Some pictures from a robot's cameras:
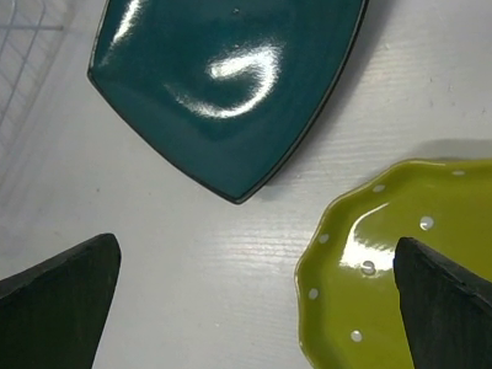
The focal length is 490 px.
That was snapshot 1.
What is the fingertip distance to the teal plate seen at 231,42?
19.7 cm

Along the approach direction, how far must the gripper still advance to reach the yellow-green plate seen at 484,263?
5.9 cm

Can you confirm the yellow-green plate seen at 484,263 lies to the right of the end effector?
Yes

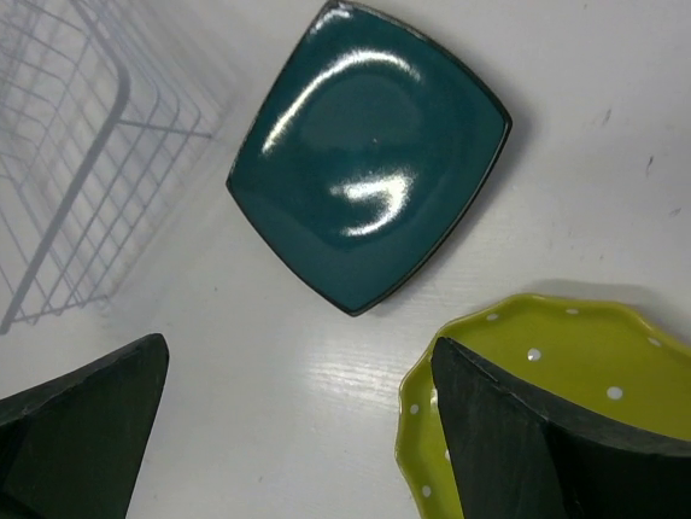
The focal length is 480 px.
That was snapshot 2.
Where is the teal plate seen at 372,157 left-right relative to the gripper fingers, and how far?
Right: 4.4 cm

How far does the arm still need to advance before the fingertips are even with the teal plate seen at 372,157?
20.3 cm

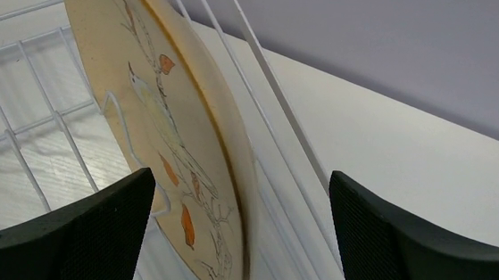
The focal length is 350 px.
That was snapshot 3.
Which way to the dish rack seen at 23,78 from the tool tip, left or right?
Left

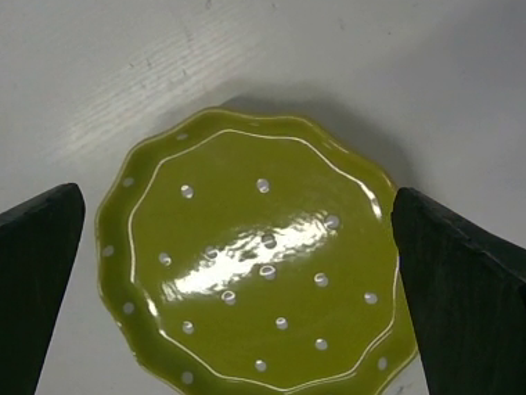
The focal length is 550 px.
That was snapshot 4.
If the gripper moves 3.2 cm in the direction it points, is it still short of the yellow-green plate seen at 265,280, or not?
Yes

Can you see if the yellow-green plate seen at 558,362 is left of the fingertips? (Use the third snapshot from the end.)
No

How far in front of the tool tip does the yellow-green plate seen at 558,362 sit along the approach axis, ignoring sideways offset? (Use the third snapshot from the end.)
6.7 cm

